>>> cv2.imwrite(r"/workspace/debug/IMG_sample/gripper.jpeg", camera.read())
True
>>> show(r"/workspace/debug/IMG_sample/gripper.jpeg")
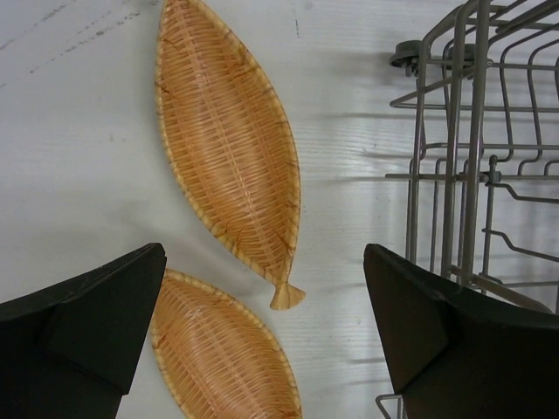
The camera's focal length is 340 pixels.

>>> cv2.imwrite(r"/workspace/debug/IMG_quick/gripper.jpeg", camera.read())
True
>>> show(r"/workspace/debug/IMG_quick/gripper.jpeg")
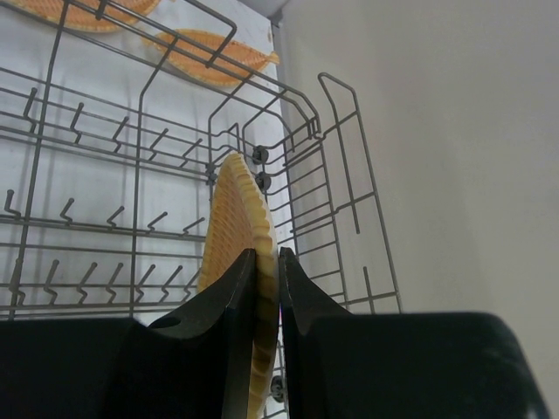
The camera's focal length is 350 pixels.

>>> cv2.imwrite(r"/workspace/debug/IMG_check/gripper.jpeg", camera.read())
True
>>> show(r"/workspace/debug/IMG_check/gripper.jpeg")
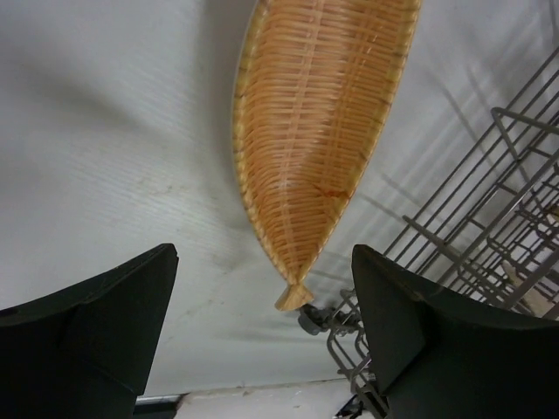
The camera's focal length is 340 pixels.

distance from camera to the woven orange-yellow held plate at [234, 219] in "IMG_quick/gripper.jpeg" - 7.3 inches
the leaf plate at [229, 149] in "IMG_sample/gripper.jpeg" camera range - 12.3 inches
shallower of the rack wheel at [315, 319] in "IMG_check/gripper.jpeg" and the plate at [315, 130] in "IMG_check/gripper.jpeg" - the plate
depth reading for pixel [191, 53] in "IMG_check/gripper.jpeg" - 6.6 inches
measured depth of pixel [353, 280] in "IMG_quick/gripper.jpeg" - 21.6 inches
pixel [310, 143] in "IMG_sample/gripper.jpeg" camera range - 13.0 inches
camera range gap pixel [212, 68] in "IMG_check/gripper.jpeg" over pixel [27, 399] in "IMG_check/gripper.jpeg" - 4.4 inches
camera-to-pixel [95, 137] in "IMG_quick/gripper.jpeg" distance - 17.7 inches
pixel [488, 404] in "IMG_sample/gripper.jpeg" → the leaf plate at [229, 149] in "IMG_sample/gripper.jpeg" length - 10.9 inches
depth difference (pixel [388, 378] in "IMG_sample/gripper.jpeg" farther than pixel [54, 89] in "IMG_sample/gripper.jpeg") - 2.9 inches
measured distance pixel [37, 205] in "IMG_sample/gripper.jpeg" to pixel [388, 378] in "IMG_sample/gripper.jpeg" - 15.3 inches
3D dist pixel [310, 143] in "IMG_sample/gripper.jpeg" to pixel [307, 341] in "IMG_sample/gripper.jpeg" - 7.9 inches
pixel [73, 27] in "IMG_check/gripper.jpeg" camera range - 5.5 inches
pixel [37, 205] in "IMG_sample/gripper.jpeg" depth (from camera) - 11.9 inches
